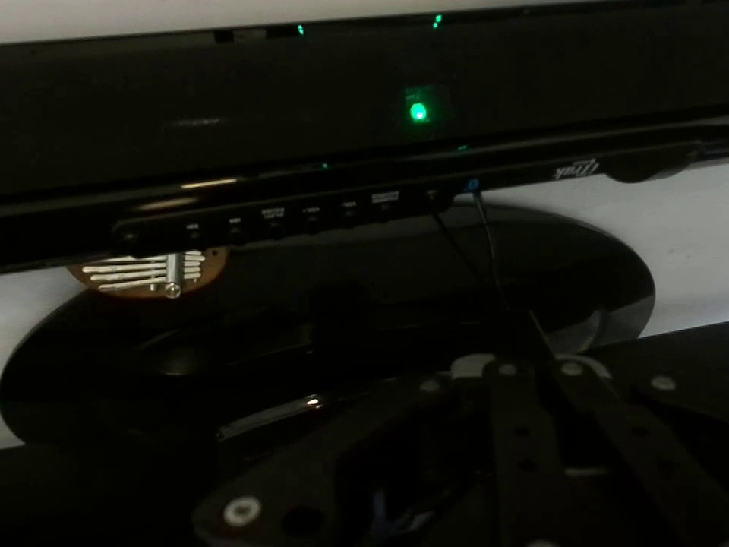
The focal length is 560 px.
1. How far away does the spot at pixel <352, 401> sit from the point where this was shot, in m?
About 0.312 metres from the camera.
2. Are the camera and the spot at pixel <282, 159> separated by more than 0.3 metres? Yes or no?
no
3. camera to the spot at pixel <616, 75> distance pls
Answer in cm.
It's roughly 21.6 centimetres from the lens.
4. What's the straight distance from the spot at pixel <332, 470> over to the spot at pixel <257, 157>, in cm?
roughly 12.6 centimetres
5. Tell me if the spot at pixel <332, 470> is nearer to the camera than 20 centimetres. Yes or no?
yes
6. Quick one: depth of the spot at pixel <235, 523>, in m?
Roughly 0.085 metres.
